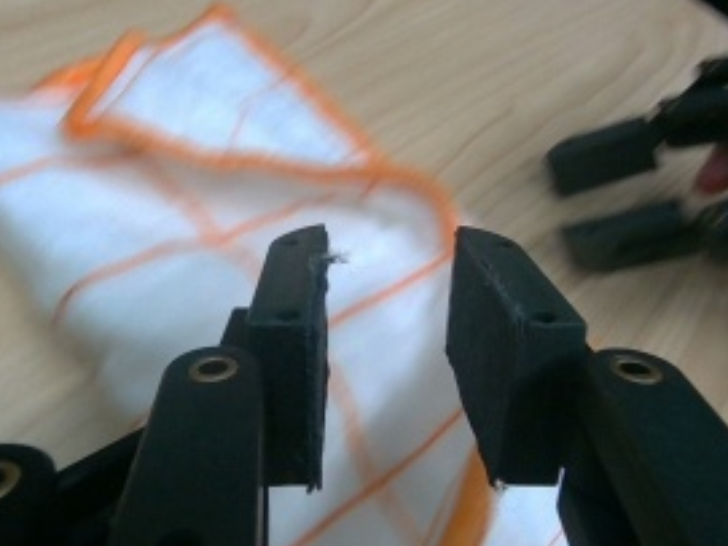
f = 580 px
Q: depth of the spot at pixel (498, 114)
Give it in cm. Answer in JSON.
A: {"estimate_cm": 26.5}
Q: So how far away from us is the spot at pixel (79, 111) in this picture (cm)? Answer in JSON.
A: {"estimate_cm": 18.7}
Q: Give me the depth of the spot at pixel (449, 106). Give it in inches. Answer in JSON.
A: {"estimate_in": 10.2}
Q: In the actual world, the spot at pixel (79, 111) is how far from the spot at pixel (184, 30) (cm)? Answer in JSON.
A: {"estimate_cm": 6.9}
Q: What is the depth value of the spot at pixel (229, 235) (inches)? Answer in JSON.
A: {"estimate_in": 7.3}
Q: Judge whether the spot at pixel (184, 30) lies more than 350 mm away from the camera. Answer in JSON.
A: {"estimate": false}
